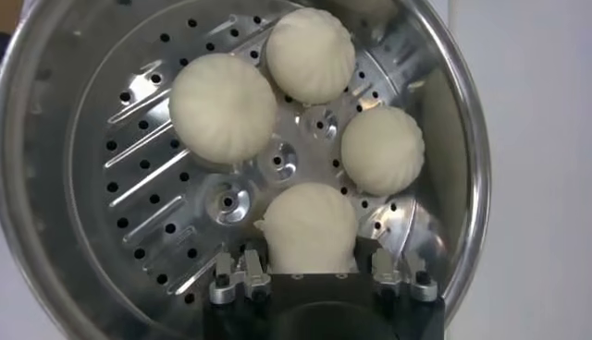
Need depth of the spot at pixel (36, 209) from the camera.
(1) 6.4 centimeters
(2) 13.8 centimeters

2

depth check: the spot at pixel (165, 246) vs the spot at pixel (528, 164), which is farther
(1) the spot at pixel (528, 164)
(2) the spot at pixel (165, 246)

1

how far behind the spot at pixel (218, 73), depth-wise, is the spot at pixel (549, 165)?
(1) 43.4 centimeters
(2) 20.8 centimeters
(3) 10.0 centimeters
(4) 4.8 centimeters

2

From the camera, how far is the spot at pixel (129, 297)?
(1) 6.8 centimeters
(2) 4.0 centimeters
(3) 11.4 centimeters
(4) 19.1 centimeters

4

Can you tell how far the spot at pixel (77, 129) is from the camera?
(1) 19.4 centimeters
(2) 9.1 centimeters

1

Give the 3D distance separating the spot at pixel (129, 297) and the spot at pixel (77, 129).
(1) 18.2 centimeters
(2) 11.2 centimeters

2

